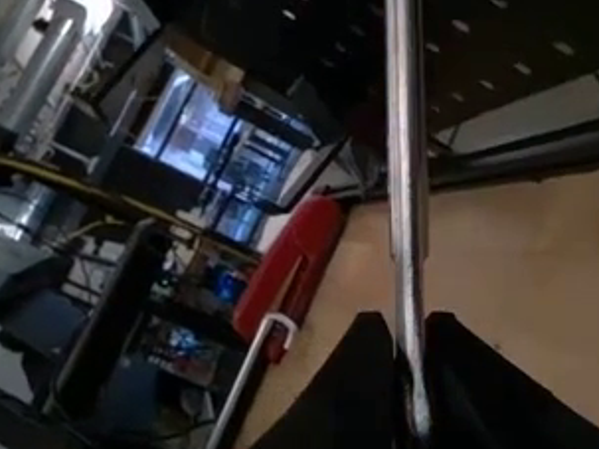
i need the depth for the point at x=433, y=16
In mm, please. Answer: It's about 268 mm away.
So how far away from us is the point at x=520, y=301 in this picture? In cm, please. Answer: It's 29.4 cm away.
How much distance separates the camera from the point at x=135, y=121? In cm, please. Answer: About 495.7 cm.
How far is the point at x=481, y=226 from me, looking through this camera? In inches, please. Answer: I'd estimate 14.6 in.
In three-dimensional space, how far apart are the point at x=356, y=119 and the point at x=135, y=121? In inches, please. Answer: The distance is about 187.8 in.
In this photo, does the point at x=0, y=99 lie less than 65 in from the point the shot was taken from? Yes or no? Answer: No
